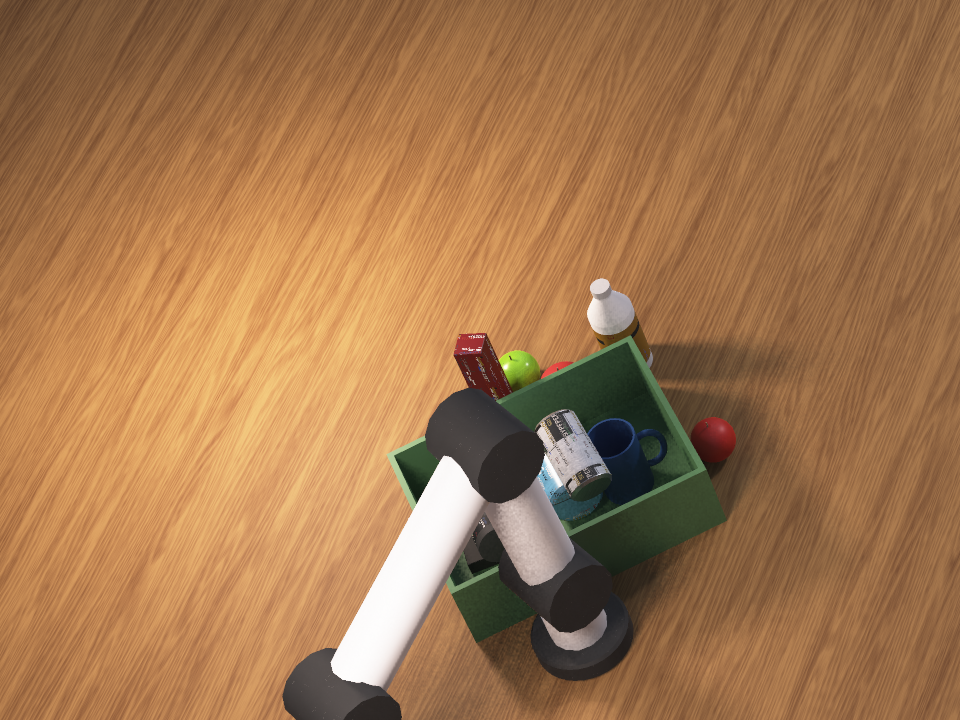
3D dist the mug at (625, 458) to the bottle at (615, 318):
0.25 meters
viewer distance to the bottle at (615, 318):
4.90 meters
lens-to-point (297, 659) distance:
4.83 meters
the can at (573, 455) z-depth:
4.71 meters
camera depth of point (345, 517):
4.98 meters
